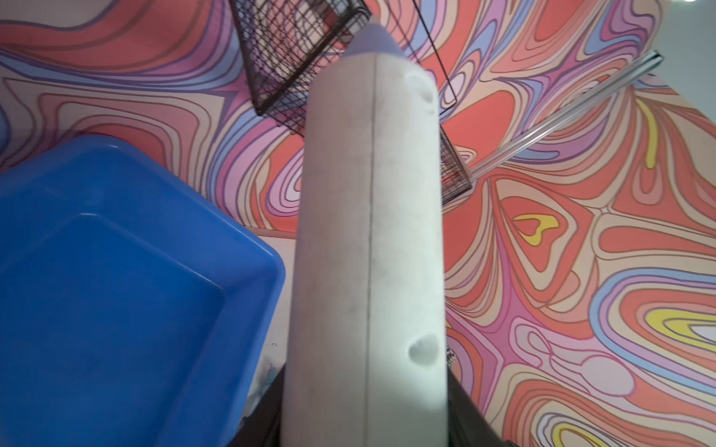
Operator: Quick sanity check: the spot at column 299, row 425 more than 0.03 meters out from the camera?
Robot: yep
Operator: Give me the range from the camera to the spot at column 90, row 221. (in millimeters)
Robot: approx. 374 millimeters
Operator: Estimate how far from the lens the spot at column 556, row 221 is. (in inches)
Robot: approx. 27.5 inches
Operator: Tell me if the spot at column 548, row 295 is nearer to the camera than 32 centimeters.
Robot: nope
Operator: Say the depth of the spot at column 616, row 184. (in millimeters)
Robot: approx. 638 millimeters
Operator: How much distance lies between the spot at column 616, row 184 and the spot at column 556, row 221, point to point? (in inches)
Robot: approx. 6.1 inches
